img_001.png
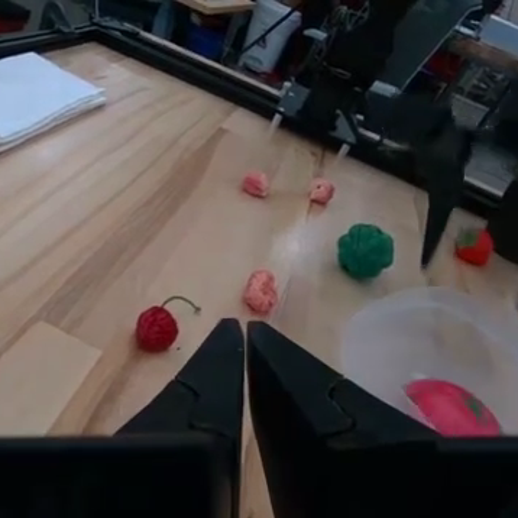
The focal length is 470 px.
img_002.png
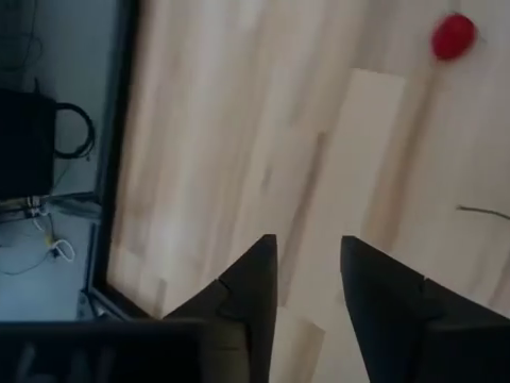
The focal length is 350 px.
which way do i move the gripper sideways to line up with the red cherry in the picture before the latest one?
Left.
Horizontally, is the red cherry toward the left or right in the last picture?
Right.
